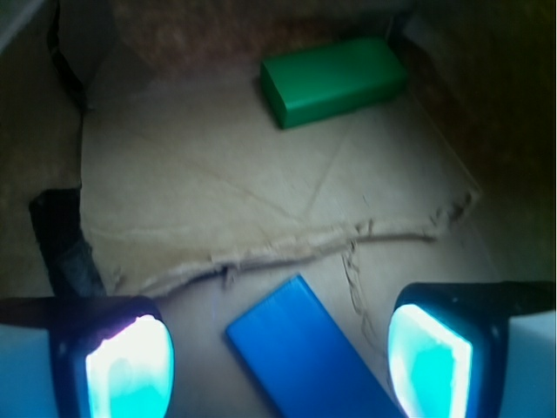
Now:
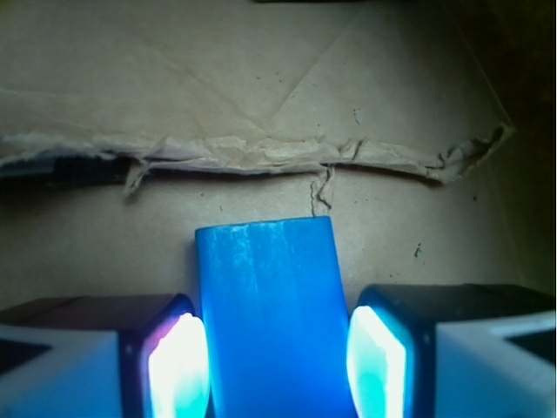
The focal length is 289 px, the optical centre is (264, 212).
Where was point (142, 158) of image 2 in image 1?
[237, 264]
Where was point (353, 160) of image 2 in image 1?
[369, 235]
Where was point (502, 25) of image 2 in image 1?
[466, 105]
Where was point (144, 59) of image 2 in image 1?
[219, 190]
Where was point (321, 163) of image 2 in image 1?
[347, 241]
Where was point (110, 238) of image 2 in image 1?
[217, 314]
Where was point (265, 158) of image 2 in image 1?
[310, 246]
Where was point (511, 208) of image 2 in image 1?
[494, 245]
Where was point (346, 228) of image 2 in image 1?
[372, 282]
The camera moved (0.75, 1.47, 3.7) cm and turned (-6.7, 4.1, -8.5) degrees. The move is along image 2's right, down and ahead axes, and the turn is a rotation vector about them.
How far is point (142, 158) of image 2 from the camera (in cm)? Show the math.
Match in image 1: (237, 264)
Lens distortion: small
Corrected for the turn = (237, 264) rotated by (6.7, -4.1, 8.5) degrees = (212, 224)
Shift in x = 212 - 142 = 70 px
Pixels from centre = 212 - 264 = -52 px
Depth = (focal length × move right - pixels from centre × move ahead) / shift = (289 × 0.75 - (-52) × 3.7) / 70 = (216.75 - (-192.4)) / 70 = 409.15 / 70 = 5.8 cm
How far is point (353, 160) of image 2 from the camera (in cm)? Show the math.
Match in image 1: (369, 235)
Lens distortion: small
Corrected for the turn = (369, 235) rotated by (6.7, -4.1, 8.5) degrees = (344, 214)
Shift in y = 214 - 160 = 54 px
Pixels from centre = 214 - 212 = 2 px
Depth = (focal length × move down - pixels from centre × move ahead) / shift = (289 × 1.47 - 2 × 3.7) / 54 = (424.83 - 7.4) / 54 = 417.43 / 54 = 7.7 cm
